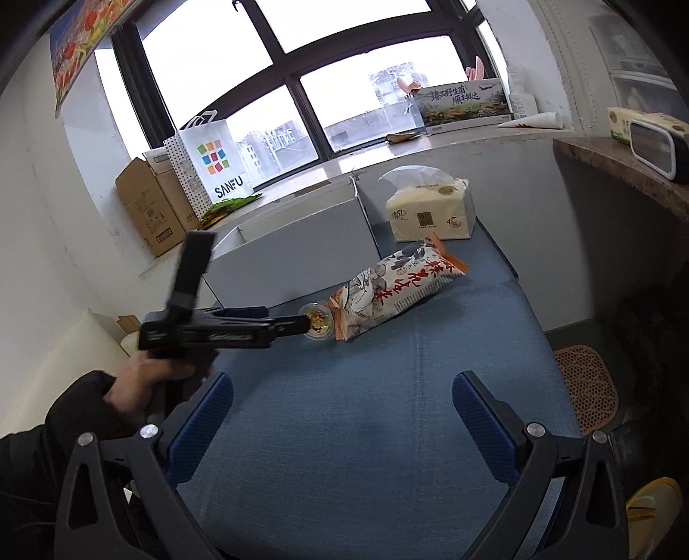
Tell me the distance from the viewpoint to the paper bag @ <206, 168>. Reply in plain English.
83.5 cm.
Judging from the image, how far is the tissue pack @ <430, 210> from the paper bag @ <206, 168>? Reply in plain English.
87.5 cm or so.
Between the spot at pixel <195, 447> and the tissue pack @ <430, 210>, what's closest to the camera? Reply in plain English.
That would be the spot at pixel <195, 447>.
please estimate depth for the spot at pixel <355, 471>
Reply in plain English.
17.7 cm or so.
I'm checking: the spot at pixel <382, 362> further than 13 cm from the camera?
Yep.
Depth check: which is nearer the camera, the spot at pixel <351, 154> or the spot at pixel <307, 237>? Reply in plain English.
The spot at pixel <307, 237> is closer.
Could you tell me how far apart the spot at pixel <382, 362> and the spot at pixel <355, 471> really are? Reply in plain English.
They're about 11.4 cm apart.
